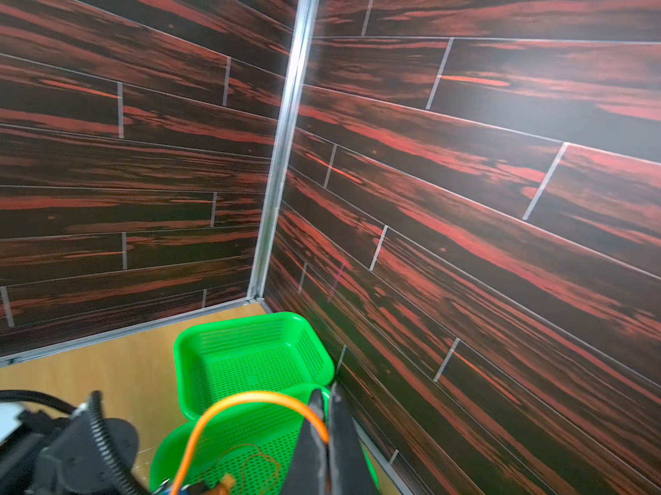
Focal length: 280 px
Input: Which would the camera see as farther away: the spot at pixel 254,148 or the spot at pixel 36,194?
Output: the spot at pixel 254,148
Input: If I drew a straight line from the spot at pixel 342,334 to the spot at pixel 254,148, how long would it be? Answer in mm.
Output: 587 mm
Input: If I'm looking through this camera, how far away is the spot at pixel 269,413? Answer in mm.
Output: 623 mm
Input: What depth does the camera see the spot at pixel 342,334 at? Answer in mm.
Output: 772 mm
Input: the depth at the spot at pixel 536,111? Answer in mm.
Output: 421 mm
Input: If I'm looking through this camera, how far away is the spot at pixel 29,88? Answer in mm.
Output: 501 mm
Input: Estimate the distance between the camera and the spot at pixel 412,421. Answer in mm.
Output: 626 mm
